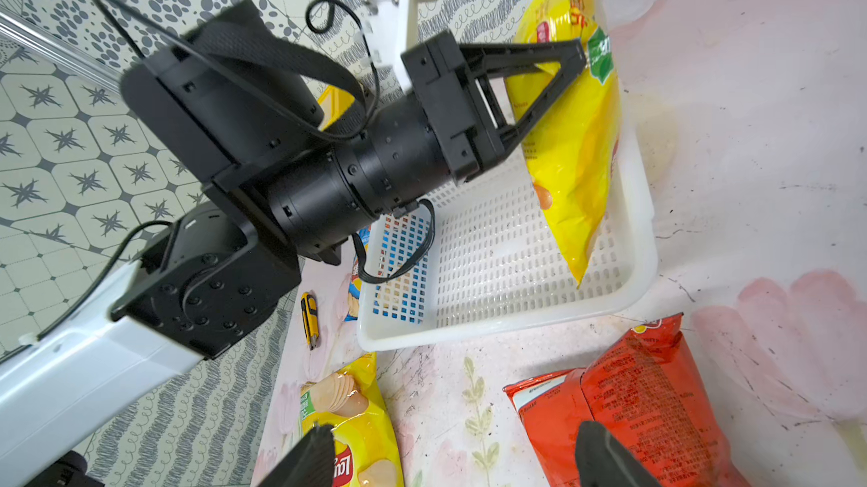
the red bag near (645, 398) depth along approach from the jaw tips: 4.1 inches
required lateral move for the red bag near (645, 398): Right
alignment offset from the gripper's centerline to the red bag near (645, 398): Right 5.2 inches, down 4.0 inches
